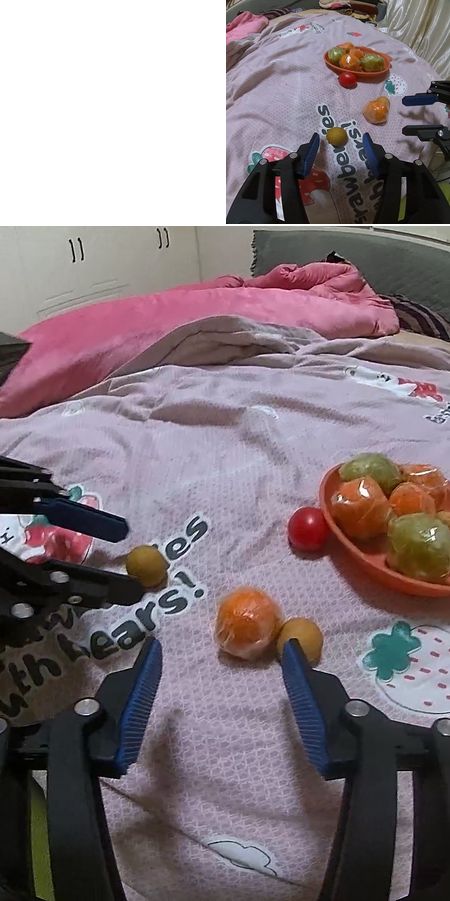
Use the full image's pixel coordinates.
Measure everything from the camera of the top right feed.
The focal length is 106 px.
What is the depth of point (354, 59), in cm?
19.1
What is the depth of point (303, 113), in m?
0.148
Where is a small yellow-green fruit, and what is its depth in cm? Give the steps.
Location: (336, 139)
Endpoints: (327, 140), (347, 134)
Apparent size = sqrt((347 - 327)**2 + (140 - 134)**2) = 21 px
Physical size ~ 2.7 cm
Distance from the camera = focal length * physical size / apparent size = 106 * 2.7 / 21 = 13.6 cm
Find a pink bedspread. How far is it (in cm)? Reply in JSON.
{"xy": [271, 96], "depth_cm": 15.6}
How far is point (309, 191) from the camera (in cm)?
9.6
